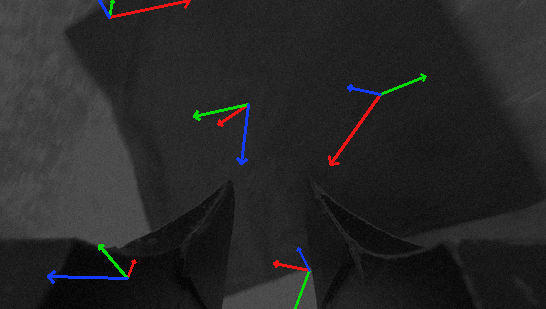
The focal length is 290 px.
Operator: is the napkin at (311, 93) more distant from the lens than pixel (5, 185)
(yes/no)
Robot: no
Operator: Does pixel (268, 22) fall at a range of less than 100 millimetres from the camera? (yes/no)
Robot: no
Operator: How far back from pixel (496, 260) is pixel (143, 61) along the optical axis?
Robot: 209 millimetres
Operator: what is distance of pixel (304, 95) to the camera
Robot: 195 millimetres
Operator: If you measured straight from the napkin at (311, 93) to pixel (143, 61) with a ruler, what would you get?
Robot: 147 millimetres
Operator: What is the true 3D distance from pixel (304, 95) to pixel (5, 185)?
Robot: 335 millimetres
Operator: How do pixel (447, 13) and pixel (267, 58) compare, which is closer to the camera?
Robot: pixel (447, 13)
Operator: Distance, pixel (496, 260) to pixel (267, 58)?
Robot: 191 millimetres
